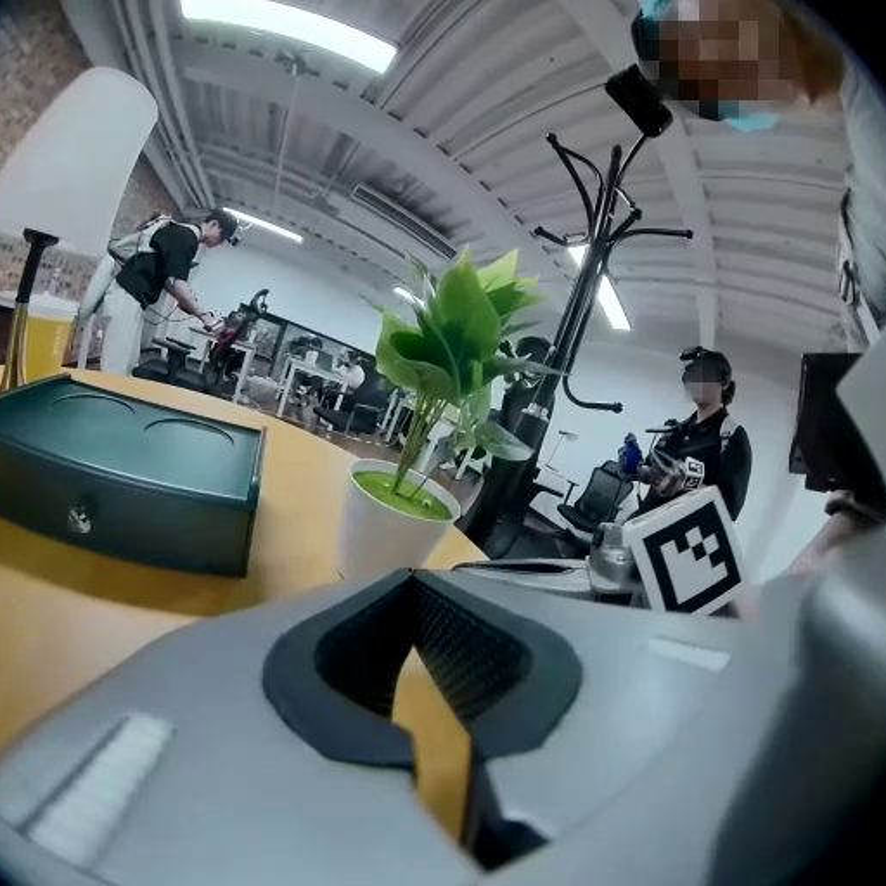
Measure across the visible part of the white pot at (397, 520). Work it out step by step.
Real size ≈ 8.5 cm
Opposite edges: (342, 517), (449, 529)
Apparent size = √((449 − 342)² + (529 − 517)²) = 108 px
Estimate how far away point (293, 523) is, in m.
0.27
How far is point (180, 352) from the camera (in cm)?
122.1
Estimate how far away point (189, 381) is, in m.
1.34
